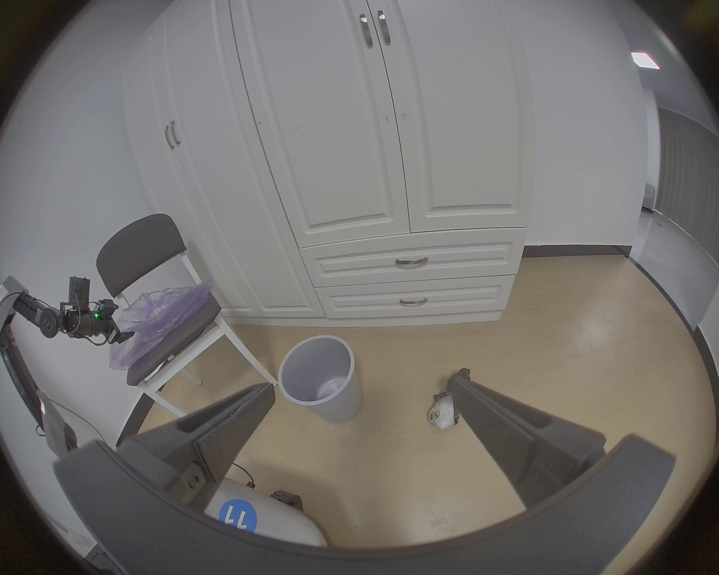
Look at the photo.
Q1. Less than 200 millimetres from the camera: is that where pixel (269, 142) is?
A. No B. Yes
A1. A

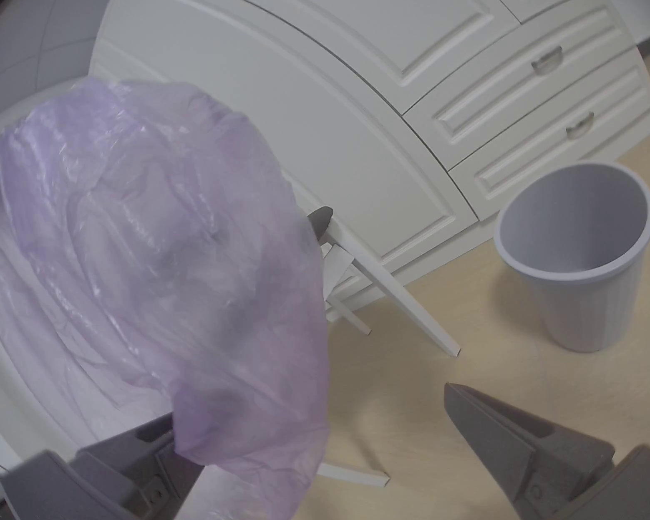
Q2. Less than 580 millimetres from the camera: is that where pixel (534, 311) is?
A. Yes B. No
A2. A

